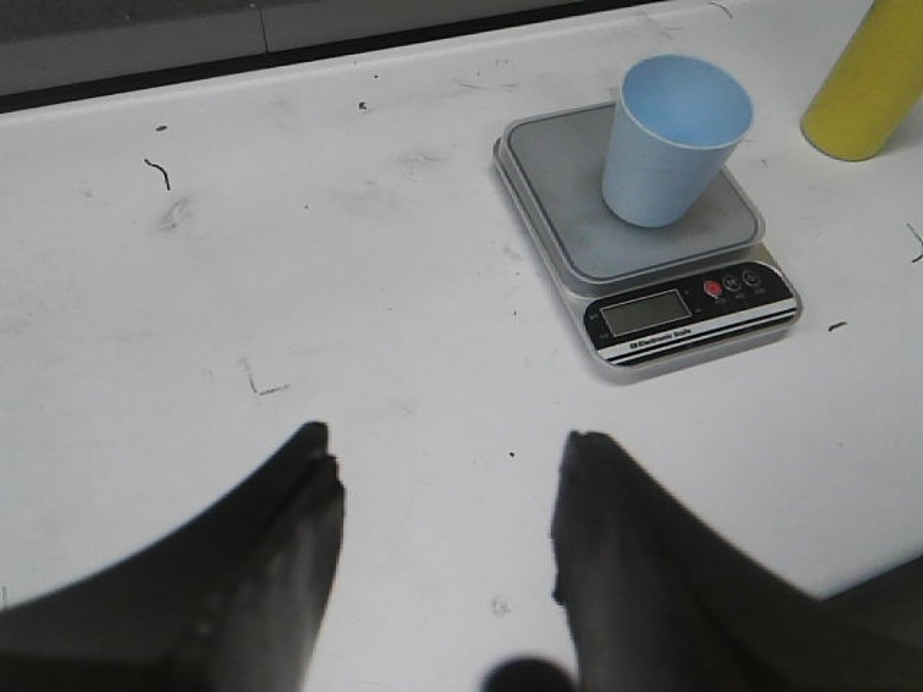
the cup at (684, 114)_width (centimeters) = 7
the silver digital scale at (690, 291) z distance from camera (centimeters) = 45
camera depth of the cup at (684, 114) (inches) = 17
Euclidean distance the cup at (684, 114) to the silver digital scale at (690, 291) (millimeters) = 109
